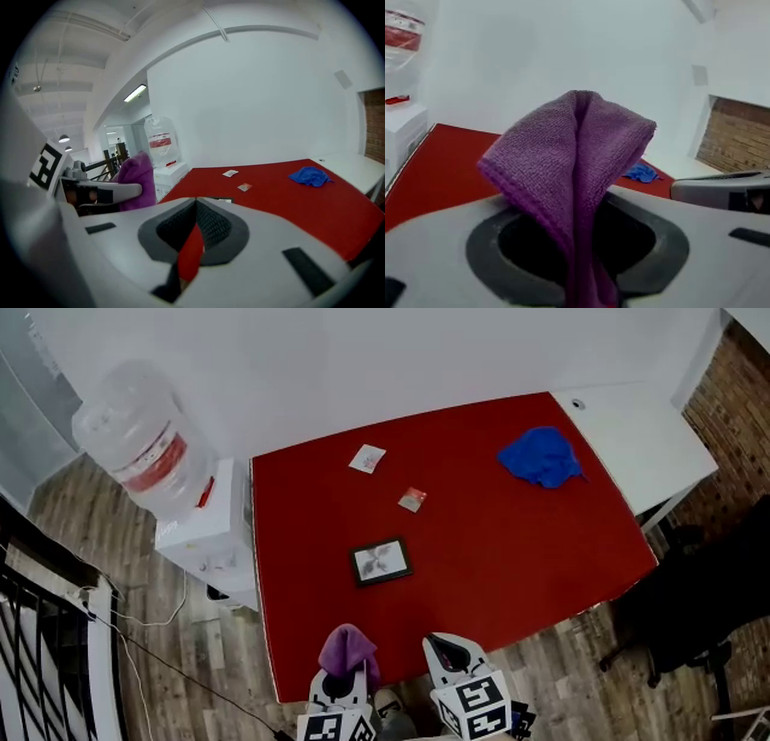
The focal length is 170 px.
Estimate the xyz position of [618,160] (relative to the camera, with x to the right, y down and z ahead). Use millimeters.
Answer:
(24, 4, 97)

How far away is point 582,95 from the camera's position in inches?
4.32

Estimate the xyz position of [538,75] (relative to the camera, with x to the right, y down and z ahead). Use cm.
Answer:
(-19.7, -37.9, 74.2)

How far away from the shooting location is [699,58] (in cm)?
128.7

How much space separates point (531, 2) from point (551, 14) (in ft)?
0.379

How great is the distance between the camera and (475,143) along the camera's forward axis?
25.22 inches

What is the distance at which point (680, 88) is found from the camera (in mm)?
1335

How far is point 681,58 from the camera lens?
1174 mm

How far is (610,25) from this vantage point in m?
0.769

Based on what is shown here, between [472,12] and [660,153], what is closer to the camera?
[472,12]

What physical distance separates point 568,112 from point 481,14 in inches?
31.14

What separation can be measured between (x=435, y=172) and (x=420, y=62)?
463mm

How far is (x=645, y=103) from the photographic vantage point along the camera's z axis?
1189 mm

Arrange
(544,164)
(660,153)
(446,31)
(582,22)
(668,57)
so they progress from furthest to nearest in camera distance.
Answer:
(660,153) → (668,57) → (582,22) → (446,31) → (544,164)

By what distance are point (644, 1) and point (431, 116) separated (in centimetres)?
144.0

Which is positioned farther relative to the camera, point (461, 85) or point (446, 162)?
point (461, 85)

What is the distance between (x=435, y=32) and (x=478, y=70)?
256 millimetres

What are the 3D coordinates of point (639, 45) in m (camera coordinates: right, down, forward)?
(0.427, -0.701, 0.918)

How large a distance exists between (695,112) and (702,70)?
0.444 metres

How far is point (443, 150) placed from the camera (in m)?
0.513

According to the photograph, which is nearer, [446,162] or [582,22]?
[446,162]

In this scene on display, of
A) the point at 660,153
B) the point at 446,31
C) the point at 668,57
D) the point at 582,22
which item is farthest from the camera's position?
the point at 660,153

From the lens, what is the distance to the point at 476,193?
43.0 cm
